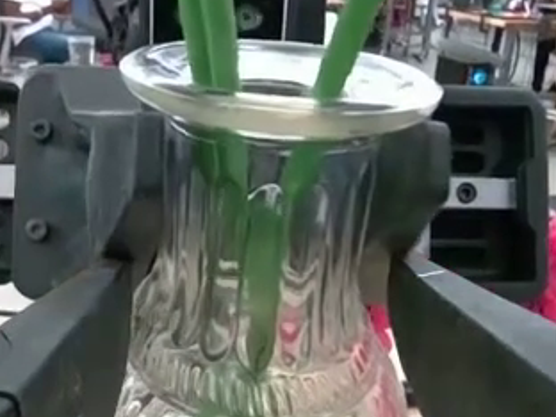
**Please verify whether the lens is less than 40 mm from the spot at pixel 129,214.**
No.

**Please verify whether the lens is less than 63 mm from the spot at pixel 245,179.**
No.

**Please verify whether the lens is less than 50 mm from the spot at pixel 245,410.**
No.

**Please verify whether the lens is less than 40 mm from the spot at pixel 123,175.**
No.

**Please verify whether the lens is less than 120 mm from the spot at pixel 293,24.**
No.

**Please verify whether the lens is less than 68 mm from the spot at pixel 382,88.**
No.

